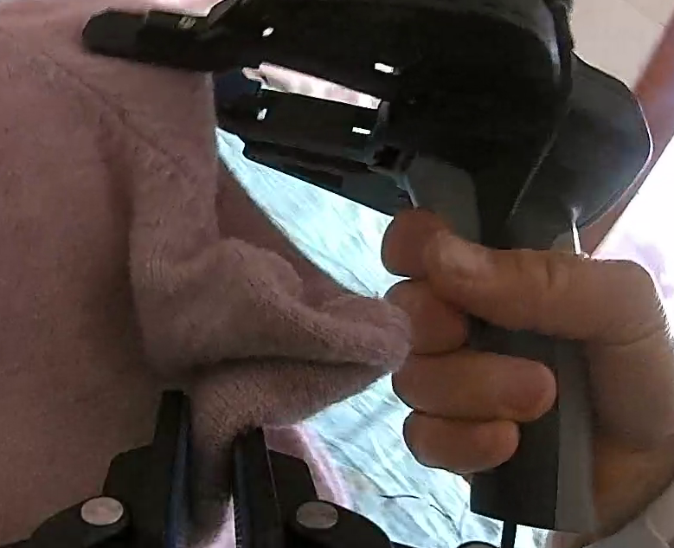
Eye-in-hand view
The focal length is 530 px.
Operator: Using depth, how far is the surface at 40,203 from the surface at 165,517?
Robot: 9.6 centimeters
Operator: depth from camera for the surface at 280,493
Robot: 8.6 centimeters
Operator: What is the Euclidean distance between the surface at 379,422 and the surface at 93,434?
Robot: 23.6 centimeters
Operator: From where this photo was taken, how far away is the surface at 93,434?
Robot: 11.2 centimeters
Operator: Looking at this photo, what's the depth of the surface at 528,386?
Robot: 12.4 centimeters
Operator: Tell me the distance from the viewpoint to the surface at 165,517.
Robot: 7.3 centimeters
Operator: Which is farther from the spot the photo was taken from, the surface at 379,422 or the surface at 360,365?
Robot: the surface at 379,422
